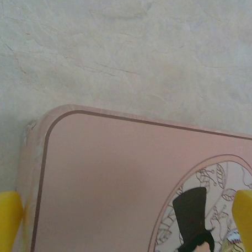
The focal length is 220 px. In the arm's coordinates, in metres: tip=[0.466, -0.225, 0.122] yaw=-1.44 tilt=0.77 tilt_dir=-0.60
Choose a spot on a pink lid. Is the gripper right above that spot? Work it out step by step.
Pink lid: pixel (118, 175)
Spot straight below the gripper: (113, 196)
Offset right in the picture ≈ 0.002 m
Offset up in the picture ≈ 0.010 m
Picture right, in the arm's axes = (cos(yaw), sin(yaw)) = (cos(-1.44), sin(-1.44)) = (0.130, -0.991)
Picture up, in the arm's axes = (-sin(yaw), cos(yaw)) = (0.991, 0.130)
Move = offset right * picture right + offset up * picture up = 0.002 * (0.130, -0.991) + 0.010 * (0.991, 0.130) = (0.010, -0.001) m
Target = tip + move = (0.466, -0.225) + (0.010, -0.001) = (0.476, -0.226) m
Distance to move = sqrt(0.010^2 + (-0.001)^2) = 0.010 m
Lined up (within 0.02 m)? 0.010 < 0.02, so yes
